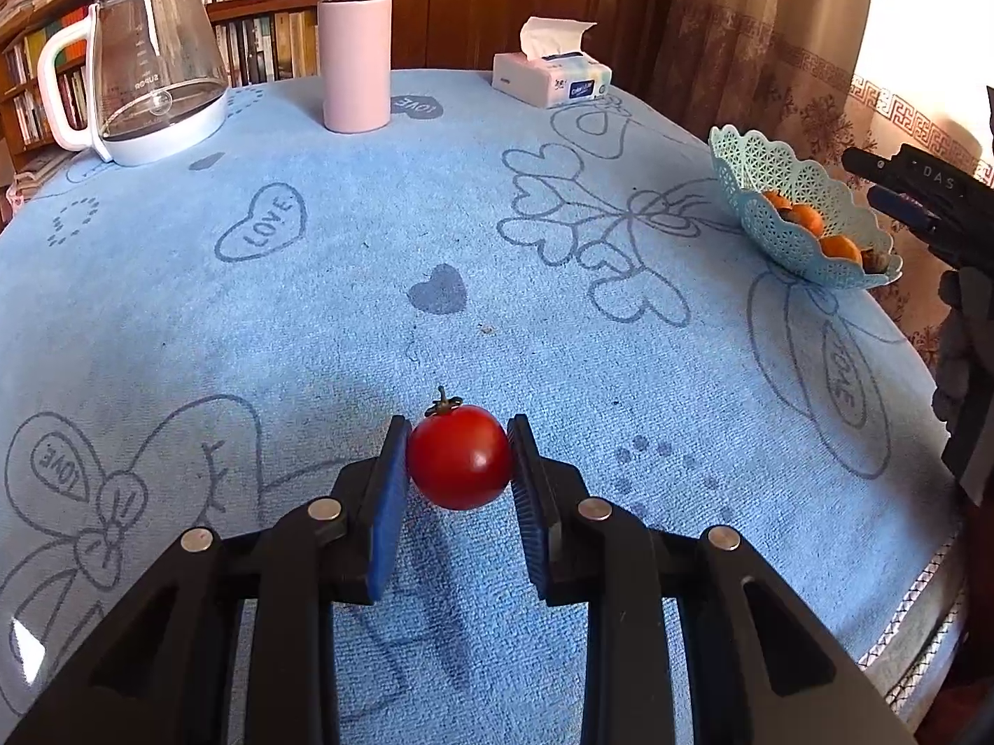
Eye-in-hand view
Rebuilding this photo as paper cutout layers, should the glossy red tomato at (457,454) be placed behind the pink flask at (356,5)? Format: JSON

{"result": "no"}

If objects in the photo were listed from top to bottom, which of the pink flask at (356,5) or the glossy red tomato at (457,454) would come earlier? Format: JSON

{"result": "the pink flask"}

